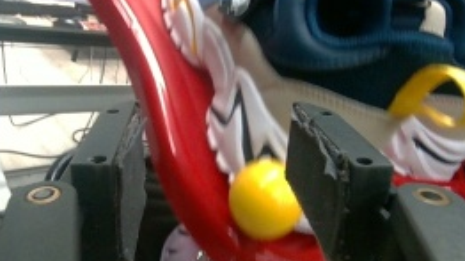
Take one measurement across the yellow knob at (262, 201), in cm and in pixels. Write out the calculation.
Actual size ≈ 3.4 cm
Endpoints: (247, 163), (277, 239)
Size in the image = sqrt((277 - 247)^2 + (239 - 163)^2) = 82 px
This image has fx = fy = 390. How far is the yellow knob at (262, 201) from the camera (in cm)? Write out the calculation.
Distance from the camera = focal length * actual size / size in the image = 390 * 3.4 / 82 = 16.2 cm
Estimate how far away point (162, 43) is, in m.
0.232
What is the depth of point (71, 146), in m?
2.092
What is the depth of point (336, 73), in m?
0.172
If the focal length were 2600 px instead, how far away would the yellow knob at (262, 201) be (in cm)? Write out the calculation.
Distance from the camera = focal length * actual size / size in the image = 2600 * 3.4 / 82 = 107.8 cm
